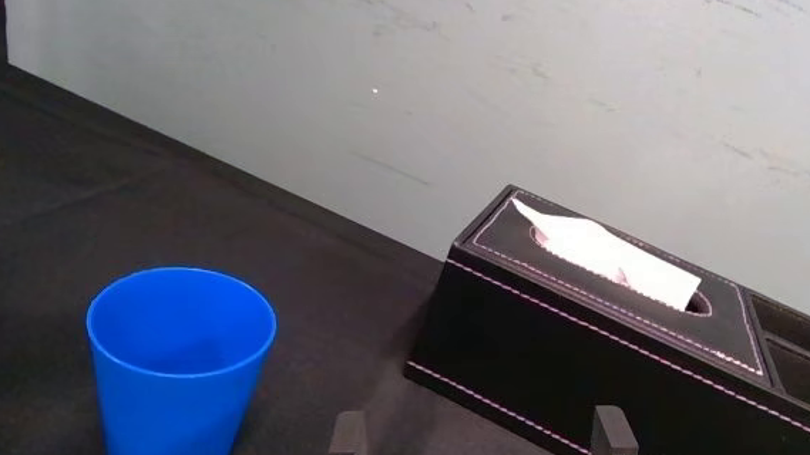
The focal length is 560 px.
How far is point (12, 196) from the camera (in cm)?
36.6
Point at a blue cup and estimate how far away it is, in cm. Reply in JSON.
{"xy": [180, 336], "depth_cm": 24.1}
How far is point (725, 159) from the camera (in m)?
0.600
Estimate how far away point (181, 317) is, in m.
0.239
